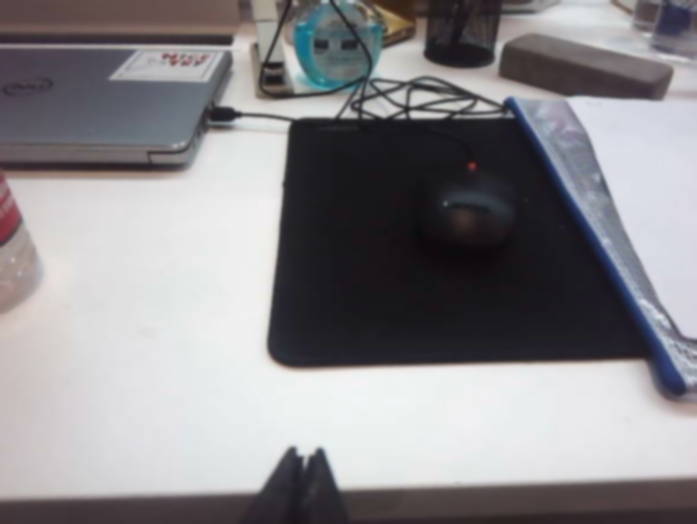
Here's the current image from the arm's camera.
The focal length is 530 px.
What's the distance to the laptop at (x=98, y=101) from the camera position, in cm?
~44.9 centimeters

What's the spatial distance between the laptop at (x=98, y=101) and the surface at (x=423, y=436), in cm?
~38.7 centimeters

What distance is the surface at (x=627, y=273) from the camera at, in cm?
~29.2 centimeters

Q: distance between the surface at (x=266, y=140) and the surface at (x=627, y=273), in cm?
~29.1 centimeters

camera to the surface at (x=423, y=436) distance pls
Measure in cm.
~22.6 centimeters

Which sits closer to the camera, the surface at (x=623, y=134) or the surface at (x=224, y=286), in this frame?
the surface at (x=224, y=286)

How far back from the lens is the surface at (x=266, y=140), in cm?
~44.7 centimeters

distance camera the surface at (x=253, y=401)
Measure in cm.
~24.0 centimeters

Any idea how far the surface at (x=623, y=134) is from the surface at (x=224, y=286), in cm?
~33.1 centimeters

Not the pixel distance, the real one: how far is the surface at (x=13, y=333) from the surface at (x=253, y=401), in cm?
~13.2 centimeters

